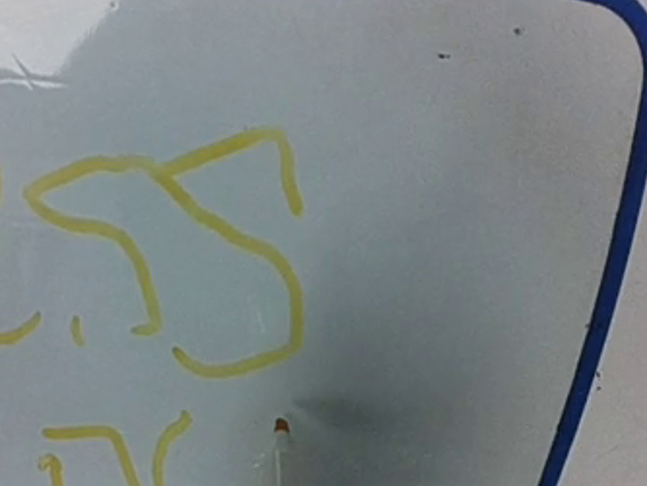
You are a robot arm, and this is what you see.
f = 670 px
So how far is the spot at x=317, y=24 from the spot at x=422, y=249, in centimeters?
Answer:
roughly 5.1 centimeters
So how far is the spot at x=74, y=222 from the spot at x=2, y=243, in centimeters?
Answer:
roughly 1.7 centimeters
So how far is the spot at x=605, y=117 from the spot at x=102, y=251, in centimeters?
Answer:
roughly 10.8 centimeters
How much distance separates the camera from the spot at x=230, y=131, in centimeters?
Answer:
About 12.5 centimeters from the camera.
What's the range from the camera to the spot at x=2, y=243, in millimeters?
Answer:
128 millimeters, roughly.
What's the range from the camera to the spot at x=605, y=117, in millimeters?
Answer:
That's 132 millimeters.
